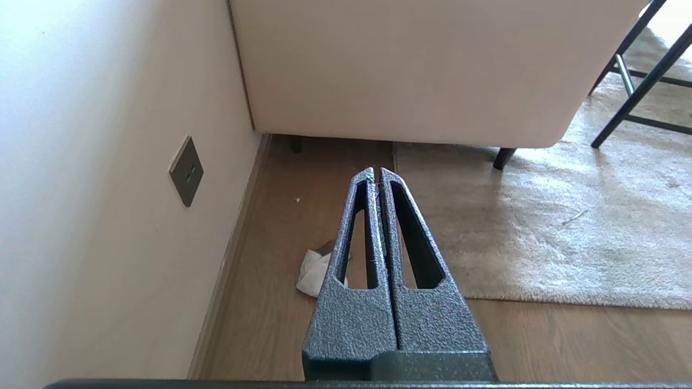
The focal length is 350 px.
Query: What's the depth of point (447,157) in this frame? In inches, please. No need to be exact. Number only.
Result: 45
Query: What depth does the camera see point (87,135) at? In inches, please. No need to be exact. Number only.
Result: 13
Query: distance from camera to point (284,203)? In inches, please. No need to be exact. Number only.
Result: 39
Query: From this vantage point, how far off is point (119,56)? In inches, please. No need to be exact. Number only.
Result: 15
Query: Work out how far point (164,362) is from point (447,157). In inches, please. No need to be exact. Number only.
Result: 37
